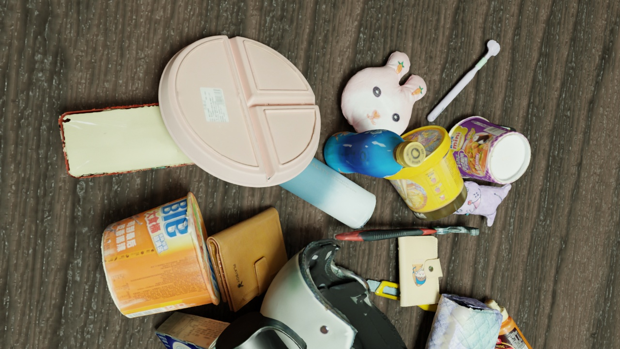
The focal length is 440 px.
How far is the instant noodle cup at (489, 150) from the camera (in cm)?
73.6
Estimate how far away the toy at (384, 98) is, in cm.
70.6
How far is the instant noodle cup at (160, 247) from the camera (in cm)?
56.9
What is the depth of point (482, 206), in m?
0.743
